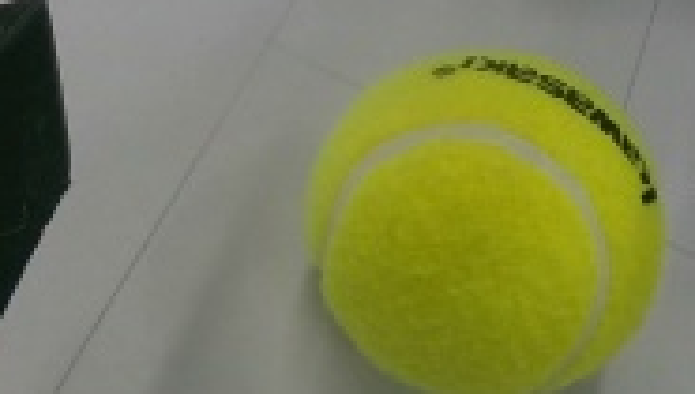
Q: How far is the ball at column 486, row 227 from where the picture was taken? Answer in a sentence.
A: The depth of the ball at column 486, row 227 is 13.1 centimeters.
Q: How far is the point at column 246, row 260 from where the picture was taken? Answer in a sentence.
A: The depth of the point at column 246, row 260 is 18.5 centimeters.
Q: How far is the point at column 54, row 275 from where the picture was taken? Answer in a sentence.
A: The depth of the point at column 54, row 275 is 17.4 centimeters.
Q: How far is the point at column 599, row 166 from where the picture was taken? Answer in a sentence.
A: The depth of the point at column 599, row 166 is 13.7 centimeters.
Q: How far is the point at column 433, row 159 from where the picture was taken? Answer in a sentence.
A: The depth of the point at column 433, row 159 is 13.5 centimeters.
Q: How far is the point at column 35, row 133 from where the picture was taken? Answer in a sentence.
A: The depth of the point at column 35, row 133 is 9.1 centimeters.
